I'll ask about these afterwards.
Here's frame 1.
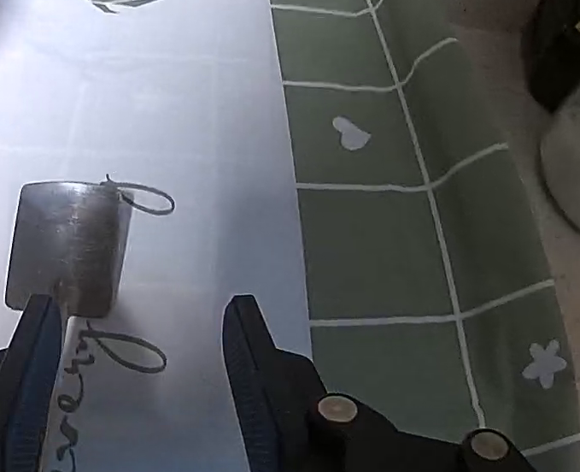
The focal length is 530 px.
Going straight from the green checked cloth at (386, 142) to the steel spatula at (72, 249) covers 4.6 inches.
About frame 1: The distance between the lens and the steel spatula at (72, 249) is 5.6 inches.
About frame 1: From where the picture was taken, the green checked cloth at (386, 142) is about 7.5 inches away.
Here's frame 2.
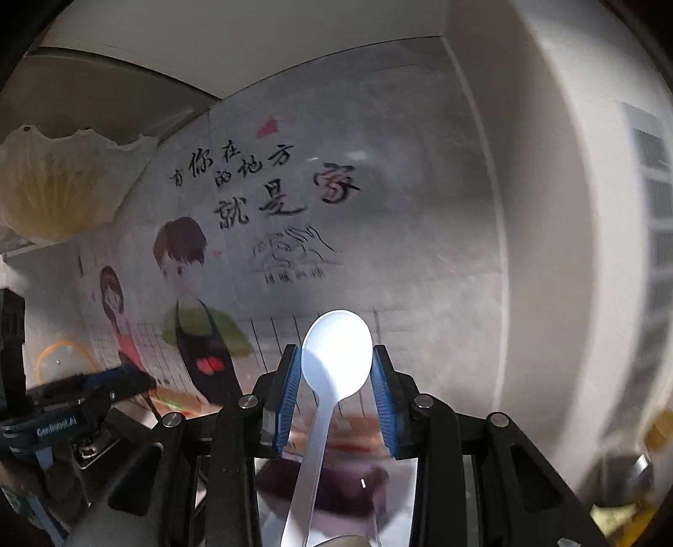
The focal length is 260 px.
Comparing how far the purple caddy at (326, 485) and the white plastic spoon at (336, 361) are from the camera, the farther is the purple caddy.
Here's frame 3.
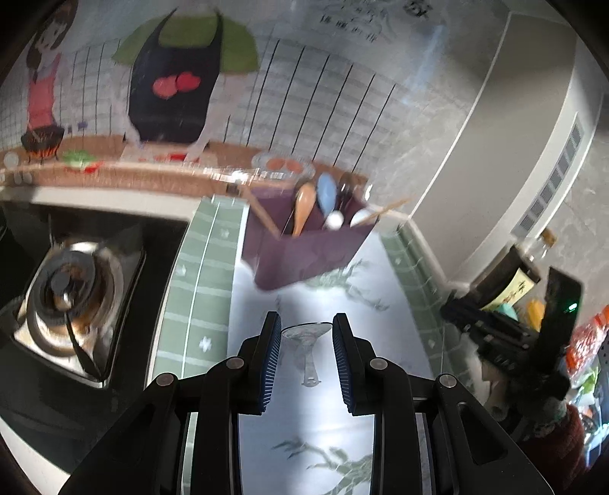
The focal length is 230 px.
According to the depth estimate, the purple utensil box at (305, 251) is 11.4 inches from the camera.
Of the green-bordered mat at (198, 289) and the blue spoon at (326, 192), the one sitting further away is the blue spoon.
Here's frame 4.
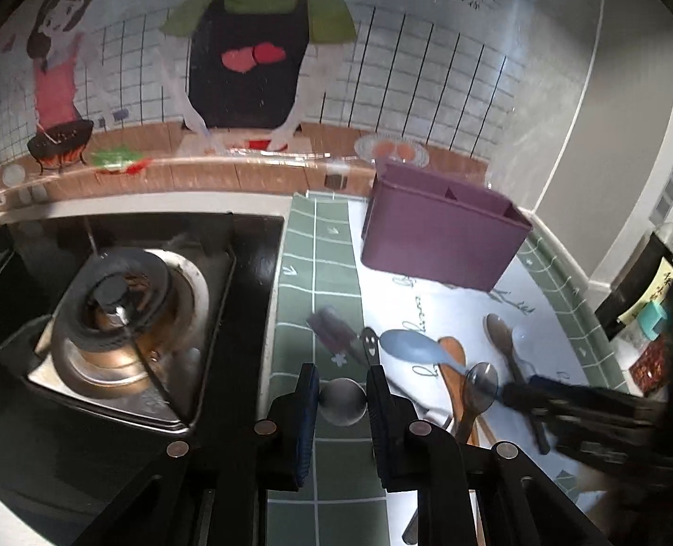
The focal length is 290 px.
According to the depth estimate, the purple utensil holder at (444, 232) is 11.3 inches from the camera.
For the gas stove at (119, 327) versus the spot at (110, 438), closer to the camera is the spot at (110, 438).
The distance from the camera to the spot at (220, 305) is 9.7 inches.
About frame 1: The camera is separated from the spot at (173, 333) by 5.5 inches.
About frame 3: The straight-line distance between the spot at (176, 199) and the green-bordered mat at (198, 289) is 8.3 inches.
